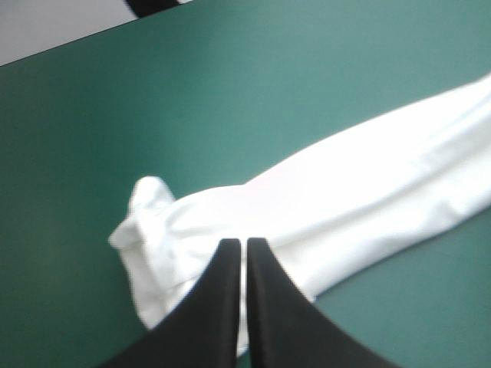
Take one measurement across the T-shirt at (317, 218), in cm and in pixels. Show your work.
Actual size: about 13.0 cm
Edges: (298, 153), (337, 282)
Size in the image = sqrt((337 - 298)^2 + (282 - 153)^2) = 135 px
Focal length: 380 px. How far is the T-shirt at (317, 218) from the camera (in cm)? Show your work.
Distance from the camera = focal length * actual size / size in the image = 380 * 13.0 / 135 = 36.6 cm
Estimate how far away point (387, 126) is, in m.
0.39
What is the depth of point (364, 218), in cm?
34.9
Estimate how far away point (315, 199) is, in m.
0.36
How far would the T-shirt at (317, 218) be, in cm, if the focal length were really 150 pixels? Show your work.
Distance from the camera = focal length * actual size / size in the image = 150 * 13.0 / 135 = 14.4 cm
